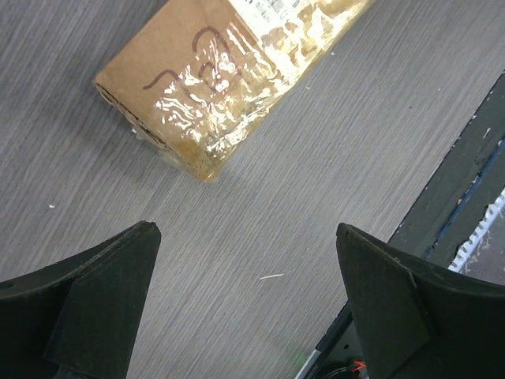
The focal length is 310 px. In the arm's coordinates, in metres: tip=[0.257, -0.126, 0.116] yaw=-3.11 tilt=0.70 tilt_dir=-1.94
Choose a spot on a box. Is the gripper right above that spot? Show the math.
Box: at (206, 70)
Going straight down, the gripper lands at: (206, 184)
Gap right in the picture: about -0.012 m
Gap up in the picture: about 0.075 m
Picture right, in the arm's axes = (cos(yaw), sin(yaw)) = (cos(-3.11), sin(-3.11)) = (-1.000, -0.032)
Picture up, in the arm's axes = (-sin(yaw), cos(yaw)) = (0.032, -1.000)
Move = gap right * picture right + gap up * picture up = -0.012 * (-1.000, -0.032) + 0.075 * (0.032, -1.000) = (0.014, -0.075) m
Goal = tip + move = (0.257, -0.126) + (0.014, -0.075) = (0.271, -0.201) m
Length of the move = sqrt(0.014^2 + (-0.075)^2) = 0.076 m
Lined up (within 0.02 m)? 0.076 >= 0.02, so no
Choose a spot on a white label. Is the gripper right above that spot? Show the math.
White label: at (262, 15)
Going straight down, the gripper lands at: (206, 184)
Gap right in the picture: about 0.017 m
Gap up in the picture: about 0.103 m
Picture right, in the arm's axes = (cos(yaw), sin(yaw)) = (cos(-3.11), sin(-3.11)) = (-1.000, -0.032)
Picture up, in the arm's axes = (-sin(yaw), cos(yaw)) = (0.032, -1.000)
Move = gap right * picture right + gap up * picture up = 0.017 * (-1.000, -0.032) + 0.103 * (0.032, -1.000) = (-0.014, -0.104) m
Goal = tip + move = (0.257, -0.126) + (-0.014, -0.104) = (0.243, -0.230) m
Length of the move = sqrt((-0.014)^2 + (-0.104)^2) = 0.105 m
Lined up (within 0.02 m)? 0.105 >= 0.02, so no
